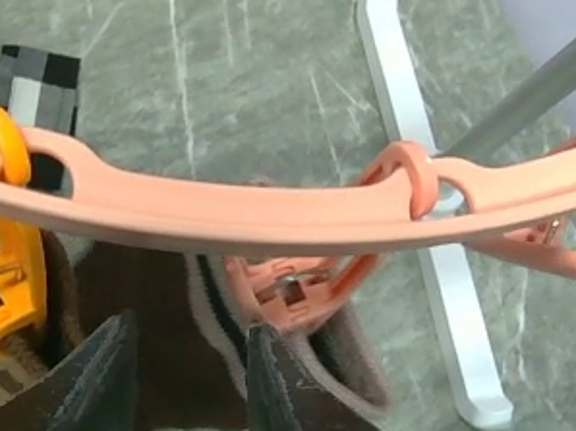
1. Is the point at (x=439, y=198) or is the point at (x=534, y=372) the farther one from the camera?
The point at (x=534, y=372).
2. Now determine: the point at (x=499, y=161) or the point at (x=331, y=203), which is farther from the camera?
The point at (x=499, y=161).
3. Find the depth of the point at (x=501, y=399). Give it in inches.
21.1 inches.
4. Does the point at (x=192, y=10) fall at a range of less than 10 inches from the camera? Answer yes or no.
No.
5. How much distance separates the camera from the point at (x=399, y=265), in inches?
22.6 inches.
